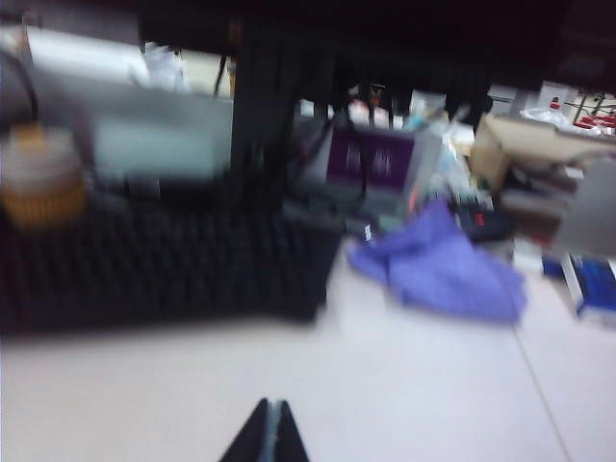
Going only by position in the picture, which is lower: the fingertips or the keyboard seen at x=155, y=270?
The fingertips are lower in the picture.

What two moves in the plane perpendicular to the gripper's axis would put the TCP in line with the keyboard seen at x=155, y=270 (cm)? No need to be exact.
Move the gripper 16 centimetres left and 17 centimetres down.

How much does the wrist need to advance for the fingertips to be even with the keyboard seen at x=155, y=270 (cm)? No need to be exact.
About 30 centimetres, forward only.

